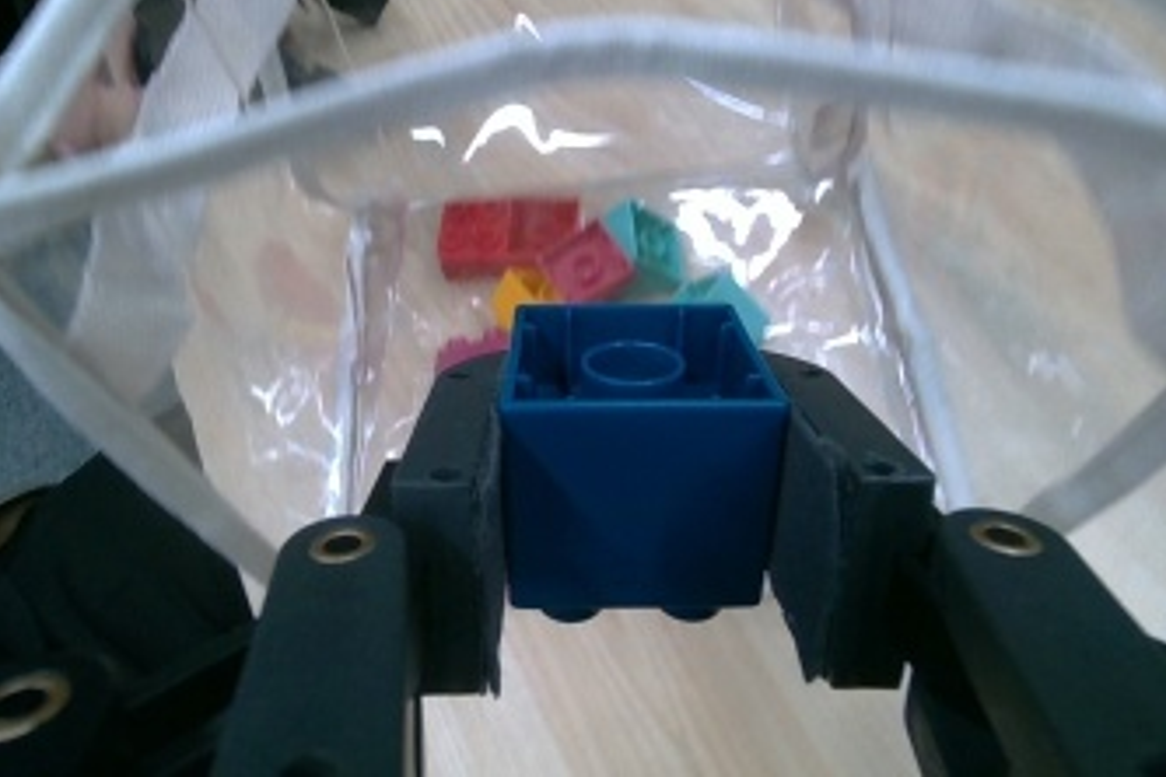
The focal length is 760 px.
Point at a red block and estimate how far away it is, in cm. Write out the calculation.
Location: (586, 264)
Edges: (558, 287), (619, 246)
Span in the image = sqrt((619 - 558)^2 + (287 - 246)^2) = 73 px
Physical span: about 3.1 cm
Depth = focal length * physical span / span in the image = 760 * 3.1 / 73 = 32.3 cm
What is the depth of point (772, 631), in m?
0.270
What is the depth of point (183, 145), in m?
0.119
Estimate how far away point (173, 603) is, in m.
0.362
